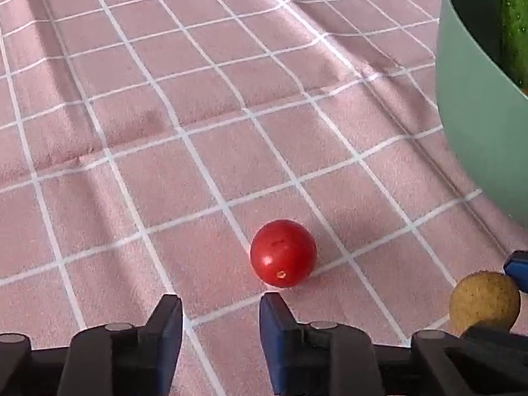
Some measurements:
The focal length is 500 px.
Input: Toward which side of the frame must the worktop at [89, 63] be moved to get to the red tomato at [283, 253]? Say left or right.
Output: right
Input: in terms of distance from the camera, is the red tomato at [283, 253] farther or closer than the worktop at [89, 63]?
Output: closer
Input: Is the red tomato at [283, 253] over 5 cm across? True or false?
Output: False
Input: Against the red tomato at [283, 253], is the worktop at [89, 63] down or up in the picture?
Output: up
